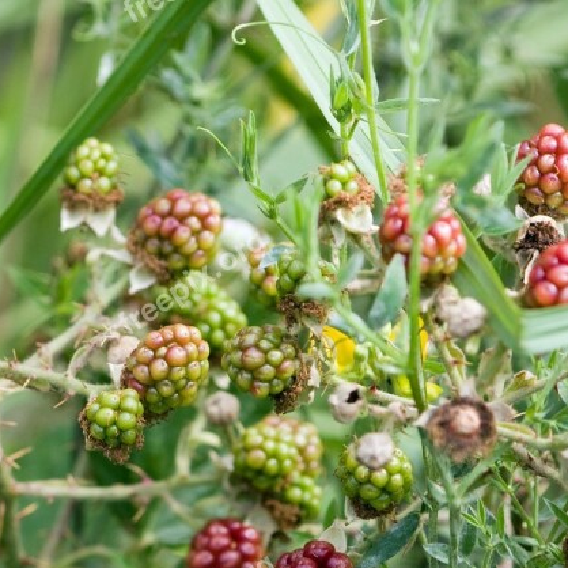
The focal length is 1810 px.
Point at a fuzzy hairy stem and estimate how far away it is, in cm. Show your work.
Location: (109, 491)
Edge pixels: (14, 493), (220, 480)
Size in pixels = sqrt((220 - 14)^2 + (493 - 480)^2) = 206 px
Physical size ≈ 3.7 cm
Depth = focal length * physical size / size in pixels = 1810 * 3.7 / 206 = 32.5 cm
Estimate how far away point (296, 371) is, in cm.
28.6
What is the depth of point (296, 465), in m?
0.311
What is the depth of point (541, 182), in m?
0.286
